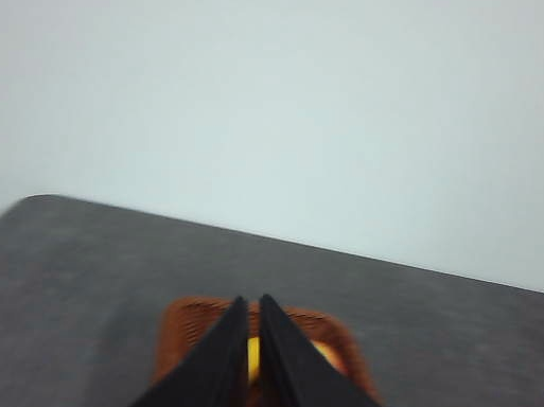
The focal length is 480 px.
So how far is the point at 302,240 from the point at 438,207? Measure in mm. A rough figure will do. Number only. 233
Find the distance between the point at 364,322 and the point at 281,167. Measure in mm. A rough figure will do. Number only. 270
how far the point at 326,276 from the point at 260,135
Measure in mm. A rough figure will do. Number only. 243
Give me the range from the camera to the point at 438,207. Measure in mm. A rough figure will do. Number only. 822
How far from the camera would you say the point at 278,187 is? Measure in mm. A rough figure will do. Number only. 790
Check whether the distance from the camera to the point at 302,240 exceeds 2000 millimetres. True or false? false
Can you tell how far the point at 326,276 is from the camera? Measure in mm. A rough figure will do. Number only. 756
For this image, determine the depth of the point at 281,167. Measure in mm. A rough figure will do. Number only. 776
